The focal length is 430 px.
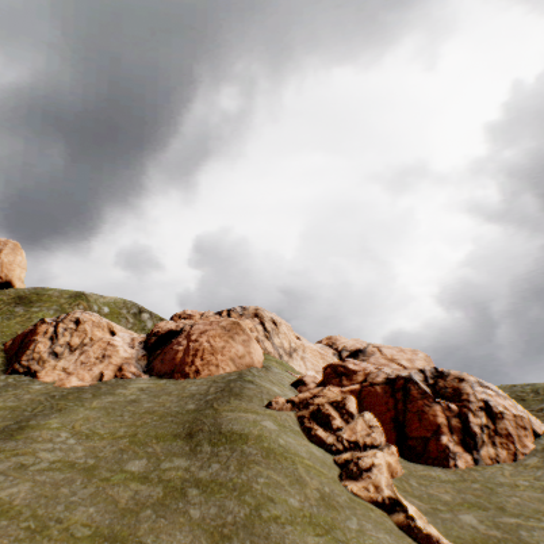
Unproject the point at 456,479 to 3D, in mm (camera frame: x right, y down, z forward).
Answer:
(8608, 10016, 21407)

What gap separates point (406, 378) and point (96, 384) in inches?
804

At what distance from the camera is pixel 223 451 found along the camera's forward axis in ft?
55.1

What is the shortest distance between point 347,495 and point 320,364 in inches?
1625

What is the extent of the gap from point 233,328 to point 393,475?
17.0 m

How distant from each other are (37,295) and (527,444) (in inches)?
2252

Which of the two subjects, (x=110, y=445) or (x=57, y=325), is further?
(x=57, y=325)

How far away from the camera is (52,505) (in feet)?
41.4

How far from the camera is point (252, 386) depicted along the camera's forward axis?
26586 millimetres

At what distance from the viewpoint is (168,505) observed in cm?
1327

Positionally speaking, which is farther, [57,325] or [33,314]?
[33,314]

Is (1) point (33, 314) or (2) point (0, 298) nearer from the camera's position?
(1) point (33, 314)

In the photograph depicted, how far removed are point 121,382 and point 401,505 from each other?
20563mm

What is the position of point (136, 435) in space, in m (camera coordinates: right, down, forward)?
(-6.25, 7.54, 18.63)

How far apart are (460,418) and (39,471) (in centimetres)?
2179

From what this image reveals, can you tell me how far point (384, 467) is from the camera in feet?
63.3

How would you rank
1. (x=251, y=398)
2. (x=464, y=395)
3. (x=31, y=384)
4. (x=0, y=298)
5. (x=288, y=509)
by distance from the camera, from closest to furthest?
(x=288, y=509) < (x=251, y=398) < (x=464, y=395) < (x=31, y=384) < (x=0, y=298)

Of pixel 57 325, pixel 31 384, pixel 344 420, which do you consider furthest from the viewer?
pixel 57 325

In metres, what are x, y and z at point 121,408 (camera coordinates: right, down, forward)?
(-8.45, 7.68, 22.70)

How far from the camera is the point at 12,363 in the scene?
110ft

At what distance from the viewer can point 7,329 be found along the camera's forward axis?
43.7 meters

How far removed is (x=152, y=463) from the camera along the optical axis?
52.1ft

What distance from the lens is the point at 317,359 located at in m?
57.9
